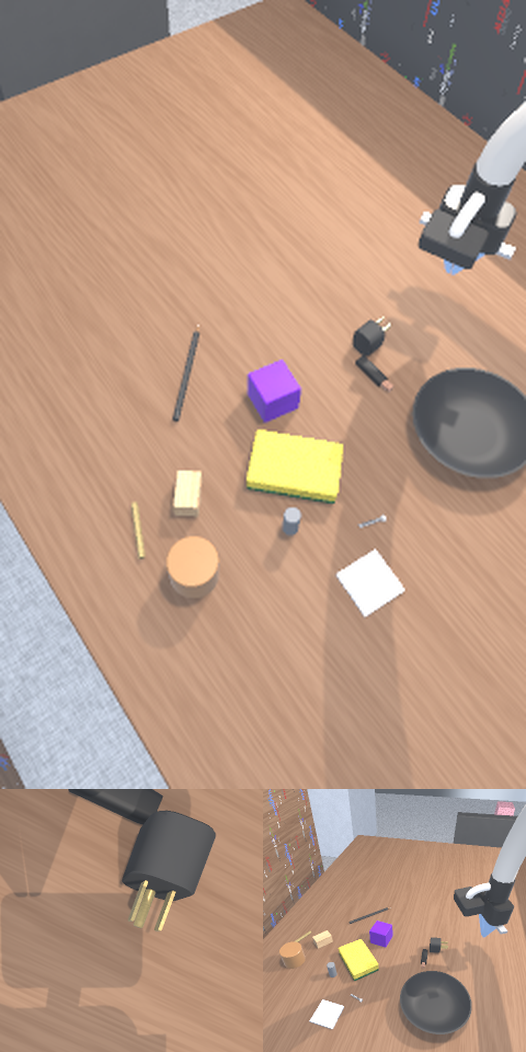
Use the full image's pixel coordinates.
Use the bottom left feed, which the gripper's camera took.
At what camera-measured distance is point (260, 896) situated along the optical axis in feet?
0.629

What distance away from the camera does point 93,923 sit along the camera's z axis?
17.1 centimetres

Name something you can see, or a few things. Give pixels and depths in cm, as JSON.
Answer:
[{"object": "charger", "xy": [167, 862], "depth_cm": 14.2}]

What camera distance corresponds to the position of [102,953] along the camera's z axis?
0.171m

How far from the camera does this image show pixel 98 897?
172mm

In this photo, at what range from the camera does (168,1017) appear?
0.583 feet

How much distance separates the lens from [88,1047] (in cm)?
16.7

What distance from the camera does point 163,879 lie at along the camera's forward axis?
0.467 ft
